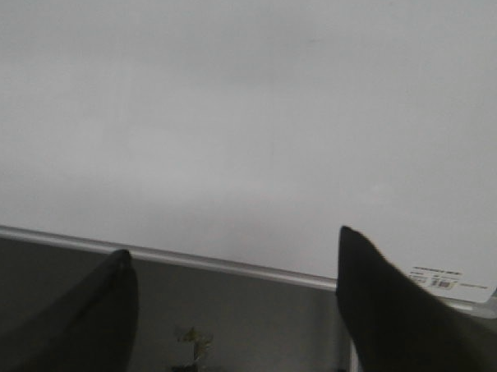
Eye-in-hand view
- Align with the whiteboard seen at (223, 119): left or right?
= left
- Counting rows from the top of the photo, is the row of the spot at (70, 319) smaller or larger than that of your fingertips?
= larger
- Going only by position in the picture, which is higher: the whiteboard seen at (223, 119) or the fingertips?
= the whiteboard seen at (223, 119)
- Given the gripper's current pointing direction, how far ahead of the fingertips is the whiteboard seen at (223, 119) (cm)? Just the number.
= 23
